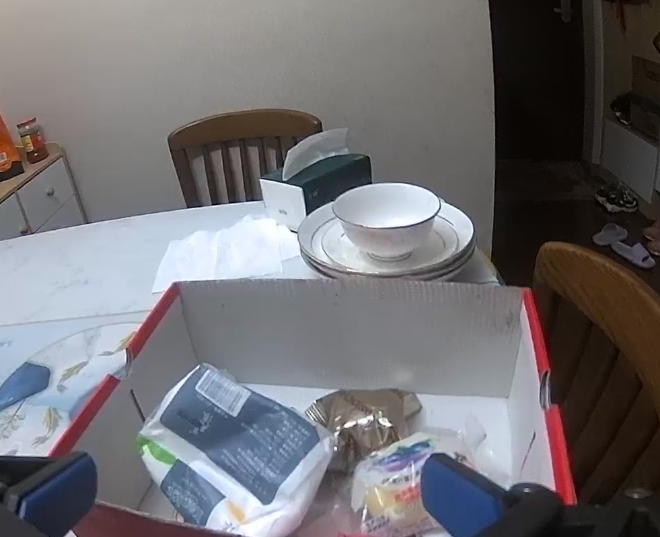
[INFO] depth reading for the point at 40,187: 1.25m
[INFO] depth of the point at 72,109: 1.33m
[INFO] estimated depth of the point at 202,319: 0.41m
[INFO] range to the point at 367,48: 1.28m
